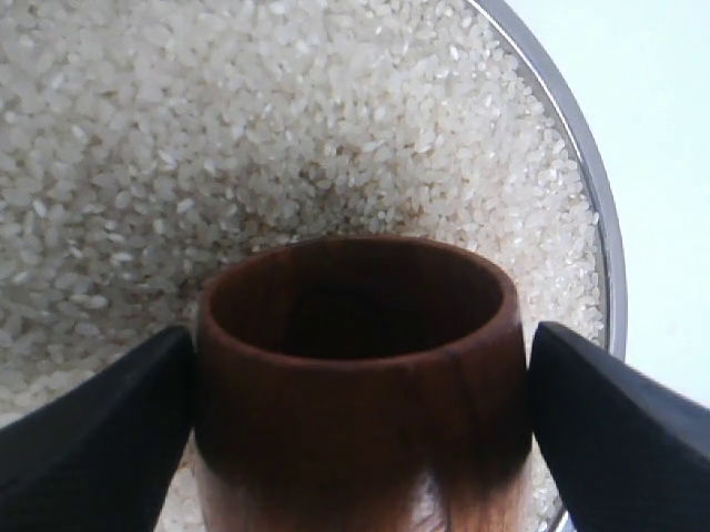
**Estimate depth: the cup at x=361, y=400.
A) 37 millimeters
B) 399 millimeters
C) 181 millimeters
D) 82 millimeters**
D

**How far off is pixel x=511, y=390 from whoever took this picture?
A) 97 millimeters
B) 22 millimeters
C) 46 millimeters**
A

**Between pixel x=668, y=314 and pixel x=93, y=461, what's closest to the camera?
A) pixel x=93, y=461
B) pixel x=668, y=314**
A

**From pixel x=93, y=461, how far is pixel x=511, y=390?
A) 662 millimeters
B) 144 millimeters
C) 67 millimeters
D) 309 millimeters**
C

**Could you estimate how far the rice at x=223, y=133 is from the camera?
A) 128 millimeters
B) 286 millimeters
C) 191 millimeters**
A

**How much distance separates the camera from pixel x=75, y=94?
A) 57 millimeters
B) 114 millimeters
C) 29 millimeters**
B

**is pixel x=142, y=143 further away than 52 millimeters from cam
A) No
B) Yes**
B

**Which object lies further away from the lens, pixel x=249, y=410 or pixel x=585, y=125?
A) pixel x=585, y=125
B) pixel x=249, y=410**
A

